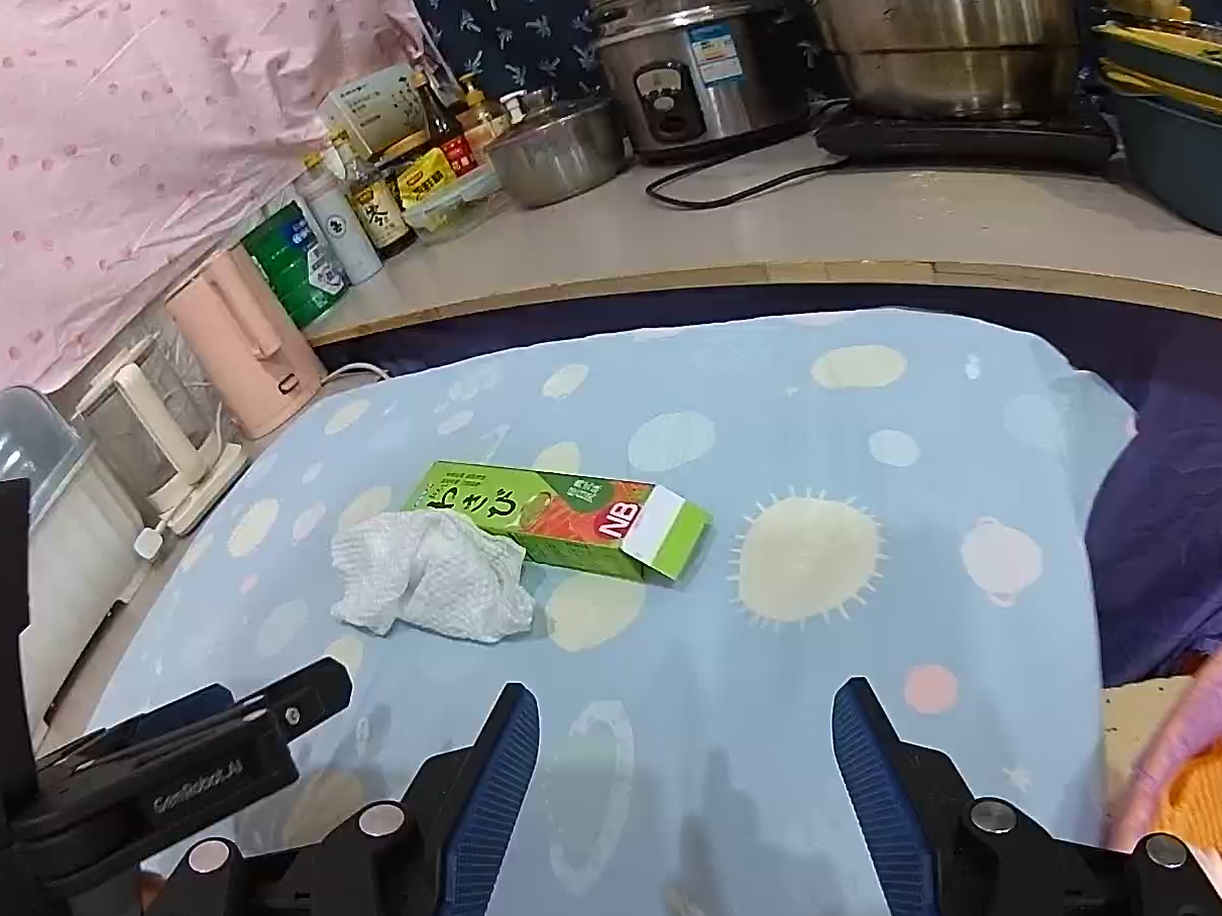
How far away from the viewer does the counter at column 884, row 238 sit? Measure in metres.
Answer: around 0.37 metres
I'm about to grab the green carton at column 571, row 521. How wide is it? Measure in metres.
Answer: around 0.04 metres
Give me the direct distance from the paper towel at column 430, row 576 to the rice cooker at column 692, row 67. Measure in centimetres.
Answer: around 63 centimetres
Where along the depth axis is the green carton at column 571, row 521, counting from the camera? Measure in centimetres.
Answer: around 27 centimetres
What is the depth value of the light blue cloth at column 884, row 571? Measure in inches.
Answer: around 9 inches
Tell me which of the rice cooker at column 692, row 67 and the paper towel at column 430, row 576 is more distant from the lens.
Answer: the rice cooker
